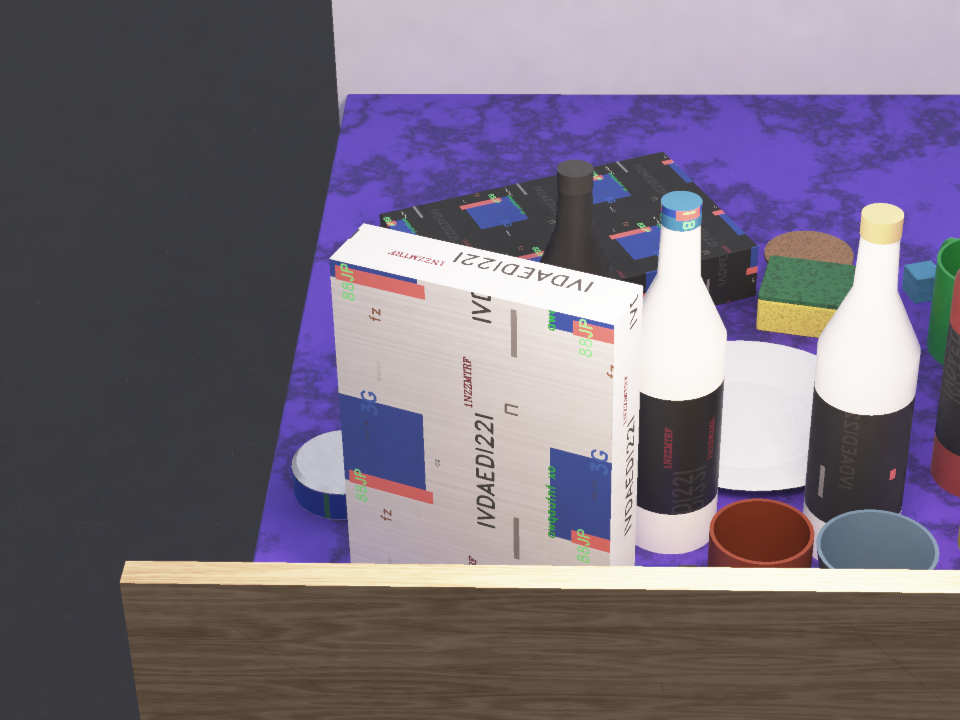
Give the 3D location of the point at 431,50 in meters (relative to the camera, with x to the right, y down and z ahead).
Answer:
(-0.053, -0.339, 2.283)

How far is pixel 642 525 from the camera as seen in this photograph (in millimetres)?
1646

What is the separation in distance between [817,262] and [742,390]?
0.582 feet

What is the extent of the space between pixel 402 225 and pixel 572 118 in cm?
36.2

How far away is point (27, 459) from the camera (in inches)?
113.76

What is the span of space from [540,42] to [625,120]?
0.419 feet

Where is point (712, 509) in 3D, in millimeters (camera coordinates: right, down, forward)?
(184, 118, 1650)

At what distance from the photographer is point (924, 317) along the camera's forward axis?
1925 mm

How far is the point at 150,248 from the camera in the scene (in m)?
3.35

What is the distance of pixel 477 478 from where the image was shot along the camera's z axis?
1.50 m

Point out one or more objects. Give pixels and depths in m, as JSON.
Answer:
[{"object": "bottle", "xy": [679, 390], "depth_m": 1.562}, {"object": "mug", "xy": [942, 297], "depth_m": 1.832}]

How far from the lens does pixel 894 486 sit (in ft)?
5.24

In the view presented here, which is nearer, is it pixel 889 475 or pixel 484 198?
pixel 889 475

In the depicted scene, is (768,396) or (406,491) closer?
(406,491)

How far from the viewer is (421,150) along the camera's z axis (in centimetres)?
220.7

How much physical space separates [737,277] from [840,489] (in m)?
0.39

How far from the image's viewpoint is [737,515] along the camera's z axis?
1.57 metres

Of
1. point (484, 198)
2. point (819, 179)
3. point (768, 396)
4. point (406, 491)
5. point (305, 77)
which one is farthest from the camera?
point (305, 77)
